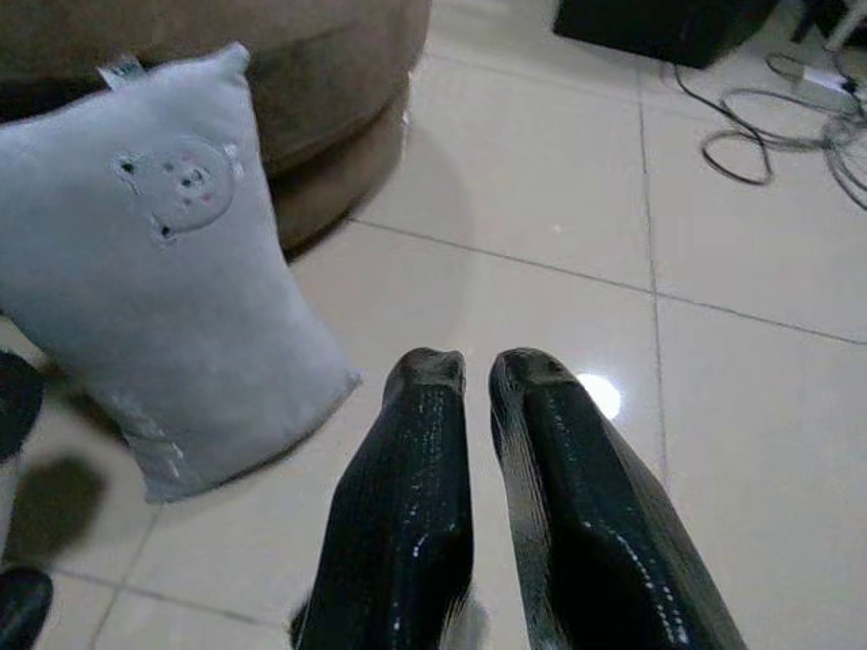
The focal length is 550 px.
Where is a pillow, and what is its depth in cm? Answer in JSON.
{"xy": [145, 276], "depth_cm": 44.3}
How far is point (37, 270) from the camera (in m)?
0.41
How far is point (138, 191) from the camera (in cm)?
41.5
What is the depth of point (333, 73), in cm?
60.0
